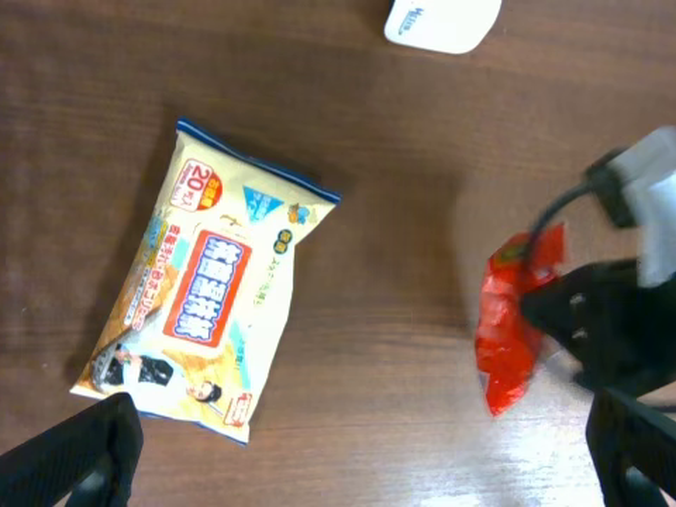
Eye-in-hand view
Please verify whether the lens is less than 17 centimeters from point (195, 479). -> no
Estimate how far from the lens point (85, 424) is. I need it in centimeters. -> 8.1
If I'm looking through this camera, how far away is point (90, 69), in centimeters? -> 37.4
